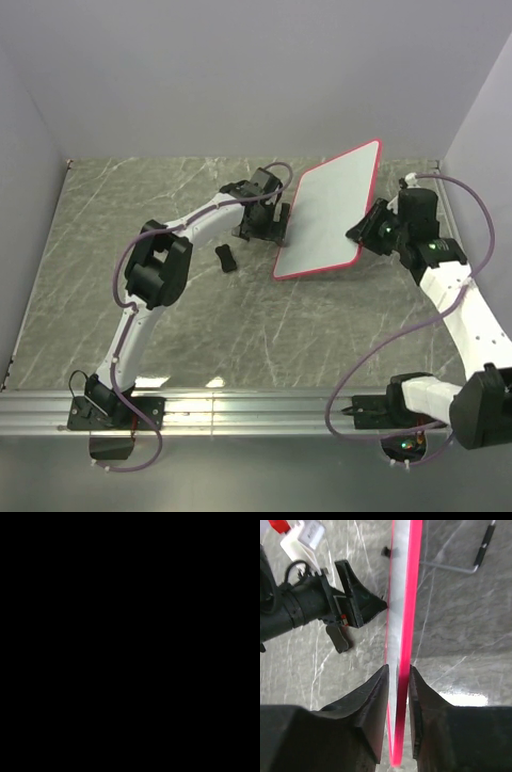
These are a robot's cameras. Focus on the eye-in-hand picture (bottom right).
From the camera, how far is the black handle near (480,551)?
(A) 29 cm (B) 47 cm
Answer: A
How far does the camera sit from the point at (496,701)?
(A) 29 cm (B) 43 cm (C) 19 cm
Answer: A
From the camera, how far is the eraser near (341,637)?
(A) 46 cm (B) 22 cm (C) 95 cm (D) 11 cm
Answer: A
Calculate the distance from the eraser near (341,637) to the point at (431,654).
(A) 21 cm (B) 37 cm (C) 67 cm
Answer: A
